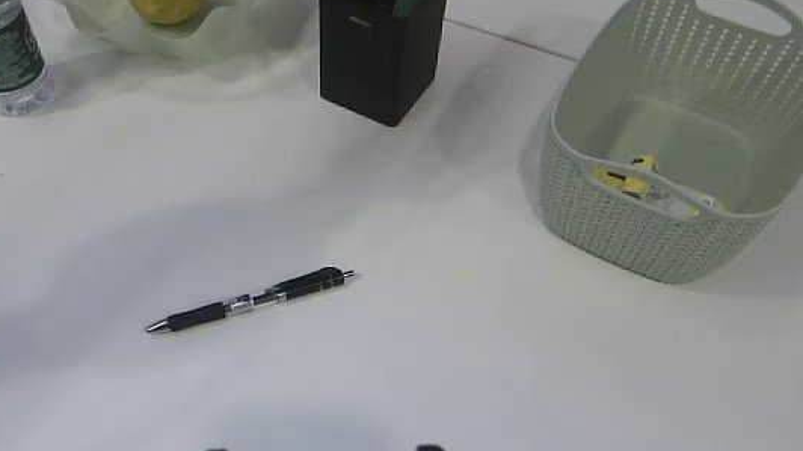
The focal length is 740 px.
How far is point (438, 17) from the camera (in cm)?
56.8
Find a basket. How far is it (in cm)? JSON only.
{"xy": [679, 85], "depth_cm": 59.5}
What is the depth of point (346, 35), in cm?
56.1
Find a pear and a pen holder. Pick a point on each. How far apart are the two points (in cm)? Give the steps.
Pear: at (174, 3), depth ~ 65.3 cm
Pen holder: at (378, 56), depth ~ 55.9 cm
Gap in the image plane ~ 18.8 cm
Depth gap = 65.3 - 55.9 = 9.4 cm
Distance = sqrt(gap in the image plane**2 + depth gap**2) = sqrt(18.8**2 + 9.4**2) = 21.0 cm
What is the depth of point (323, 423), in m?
0.462
